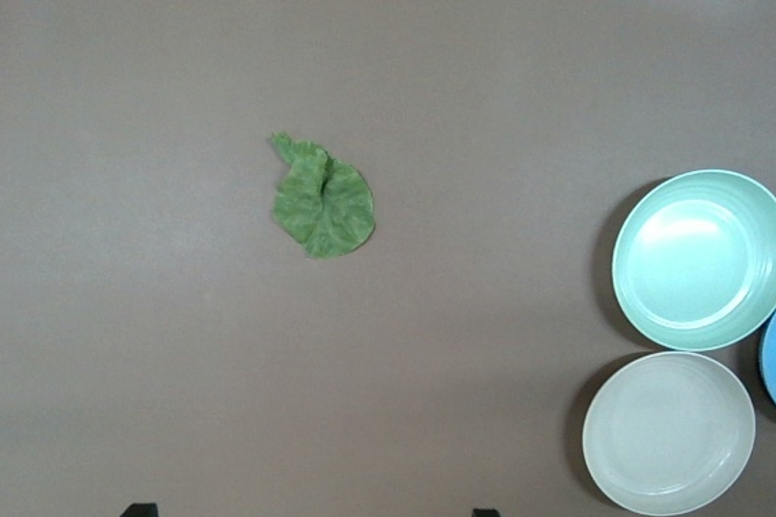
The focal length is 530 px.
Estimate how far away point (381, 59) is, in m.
0.574
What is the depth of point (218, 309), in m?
0.615
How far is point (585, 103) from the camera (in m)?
0.578
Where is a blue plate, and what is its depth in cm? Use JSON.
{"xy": [698, 245], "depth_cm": 59.0}
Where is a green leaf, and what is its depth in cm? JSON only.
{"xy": [325, 199], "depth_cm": 59.2}
